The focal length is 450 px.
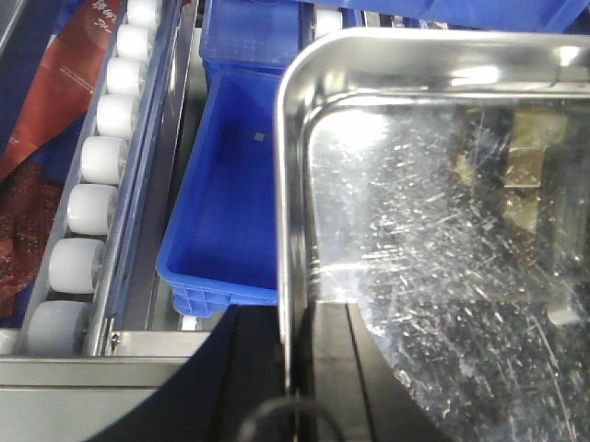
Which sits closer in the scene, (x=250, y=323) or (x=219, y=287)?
(x=250, y=323)

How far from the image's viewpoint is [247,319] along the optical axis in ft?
0.358

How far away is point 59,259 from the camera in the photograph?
26.6cm

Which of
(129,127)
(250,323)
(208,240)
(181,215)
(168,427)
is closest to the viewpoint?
(168,427)

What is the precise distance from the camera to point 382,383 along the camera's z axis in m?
0.084

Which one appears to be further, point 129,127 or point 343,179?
point 129,127

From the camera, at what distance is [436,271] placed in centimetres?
16.6

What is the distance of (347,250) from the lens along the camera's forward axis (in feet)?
0.535

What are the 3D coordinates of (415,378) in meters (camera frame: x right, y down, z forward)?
(0.045, 0.061, 0.158)

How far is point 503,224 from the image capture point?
17.8 centimetres

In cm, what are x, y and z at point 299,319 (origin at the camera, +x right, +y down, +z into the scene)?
(0.4, 2.9, 11.1)

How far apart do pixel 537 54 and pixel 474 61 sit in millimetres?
26

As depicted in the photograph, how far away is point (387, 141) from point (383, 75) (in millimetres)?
26

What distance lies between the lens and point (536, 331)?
170 mm

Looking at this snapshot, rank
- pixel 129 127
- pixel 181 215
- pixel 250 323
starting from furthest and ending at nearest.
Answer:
pixel 181 215, pixel 129 127, pixel 250 323

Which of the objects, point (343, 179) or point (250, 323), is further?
point (343, 179)

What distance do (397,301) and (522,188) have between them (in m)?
0.072

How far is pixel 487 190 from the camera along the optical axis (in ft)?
0.589

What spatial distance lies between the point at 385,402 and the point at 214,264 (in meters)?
0.697

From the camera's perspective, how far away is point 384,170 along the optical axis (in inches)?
6.96

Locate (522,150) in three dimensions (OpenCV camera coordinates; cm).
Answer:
(9.7, -2.1, 18.7)

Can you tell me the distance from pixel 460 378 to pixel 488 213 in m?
0.063

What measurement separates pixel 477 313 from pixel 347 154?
74mm
